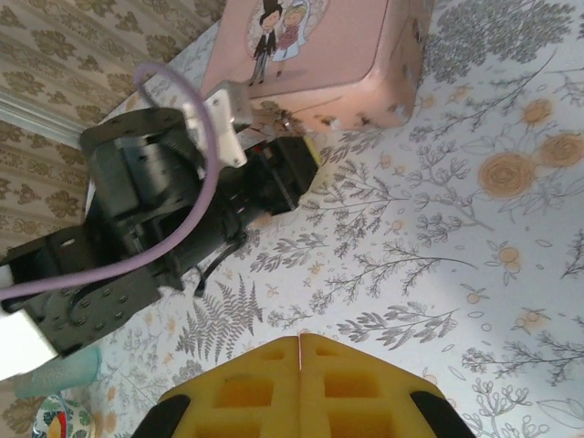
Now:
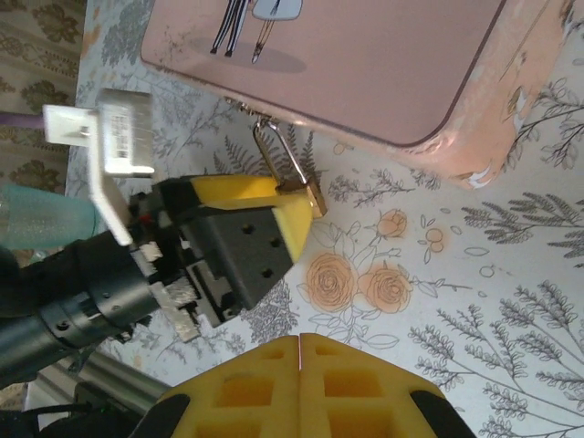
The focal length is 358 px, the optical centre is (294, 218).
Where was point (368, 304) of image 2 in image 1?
hidden
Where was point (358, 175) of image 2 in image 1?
[282, 309]
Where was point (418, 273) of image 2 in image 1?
hidden
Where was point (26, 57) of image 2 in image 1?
[38, 233]
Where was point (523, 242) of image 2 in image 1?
[366, 340]
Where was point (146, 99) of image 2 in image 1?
moved
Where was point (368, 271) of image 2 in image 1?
hidden
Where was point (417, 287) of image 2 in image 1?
hidden
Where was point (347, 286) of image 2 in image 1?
hidden
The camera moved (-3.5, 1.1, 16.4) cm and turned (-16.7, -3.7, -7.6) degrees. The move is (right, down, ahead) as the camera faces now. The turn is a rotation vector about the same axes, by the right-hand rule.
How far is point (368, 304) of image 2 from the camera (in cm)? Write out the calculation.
Match in image 1: hidden, so can't triangulate
Depth ≈ 21.9 cm
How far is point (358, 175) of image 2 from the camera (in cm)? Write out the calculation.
Match in image 1: (282, 309)
Lens distortion: small
Corrected for the turn = (282, 309) rotated by (16.7, 3.7, 7.6) degrees = (300, 202)
Shift in x = 300 - 358 = -58 px
Pixels from centre = 300 - 294 = 6 px
Depth = (focal length · move right - pixels from centre · move ahead) / shift = (358 · (-3.5) - 6 · 16.4) / (-58) = (-1253 - 98.4) / (-58) = -1351.4 / (-58) = 23.3 cm
